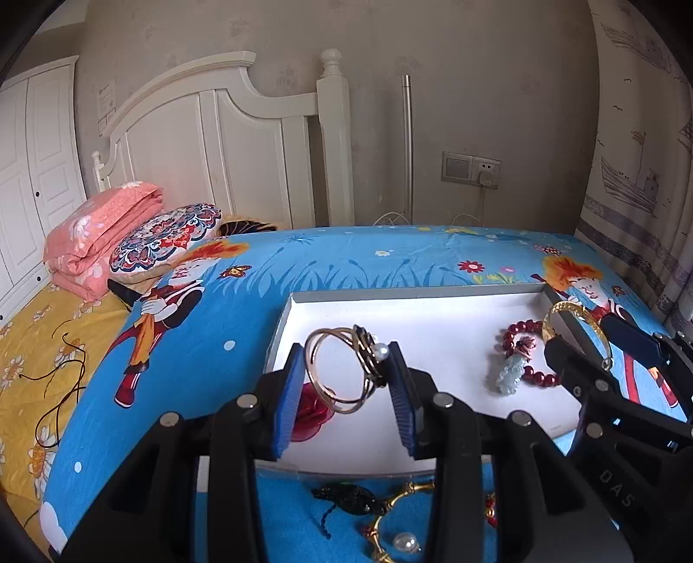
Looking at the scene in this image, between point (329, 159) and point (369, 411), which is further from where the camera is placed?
point (329, 159)

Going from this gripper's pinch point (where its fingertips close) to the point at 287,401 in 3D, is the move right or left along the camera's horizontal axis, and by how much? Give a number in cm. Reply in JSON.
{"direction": "left", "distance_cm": 1.8}

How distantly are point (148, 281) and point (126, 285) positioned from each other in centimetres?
9.1

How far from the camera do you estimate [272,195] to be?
81.8 centimetres

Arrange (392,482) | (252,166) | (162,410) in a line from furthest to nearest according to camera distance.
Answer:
(252,166)
(162,410)
(392,482)

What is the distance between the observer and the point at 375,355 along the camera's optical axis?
11.1 centimetres

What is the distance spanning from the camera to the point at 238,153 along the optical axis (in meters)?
0.759

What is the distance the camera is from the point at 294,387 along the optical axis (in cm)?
9.2

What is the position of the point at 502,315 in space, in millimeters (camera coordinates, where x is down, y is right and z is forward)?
(32, 167, 249)

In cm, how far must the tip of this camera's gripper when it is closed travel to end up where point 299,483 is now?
10.1

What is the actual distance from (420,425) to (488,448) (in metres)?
0.024

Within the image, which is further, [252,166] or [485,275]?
[252,166]

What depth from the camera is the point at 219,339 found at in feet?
0.835

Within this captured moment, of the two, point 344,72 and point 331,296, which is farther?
point 344,72

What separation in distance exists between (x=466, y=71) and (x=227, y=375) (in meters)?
0.846

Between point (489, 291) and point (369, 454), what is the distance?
202mm

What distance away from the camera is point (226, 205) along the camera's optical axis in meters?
0.878

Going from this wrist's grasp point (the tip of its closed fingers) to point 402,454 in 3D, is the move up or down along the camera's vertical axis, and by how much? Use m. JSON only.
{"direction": "down", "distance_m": 0.080}

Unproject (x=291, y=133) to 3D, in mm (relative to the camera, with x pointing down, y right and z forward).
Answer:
(-447, -158, 685)

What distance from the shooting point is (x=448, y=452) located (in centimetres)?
5.2

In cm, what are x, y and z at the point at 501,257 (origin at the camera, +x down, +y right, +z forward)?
(-4.3, 24.1, 36.2)

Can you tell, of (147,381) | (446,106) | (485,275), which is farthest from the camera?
(446,106)

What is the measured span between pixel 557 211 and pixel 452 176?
376mm

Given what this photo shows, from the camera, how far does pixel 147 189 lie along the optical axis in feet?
2.729

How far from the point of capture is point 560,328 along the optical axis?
21.5cm

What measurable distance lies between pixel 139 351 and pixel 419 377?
1.019ft

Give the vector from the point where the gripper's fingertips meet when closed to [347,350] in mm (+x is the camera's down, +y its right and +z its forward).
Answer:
(23, 2, 103)
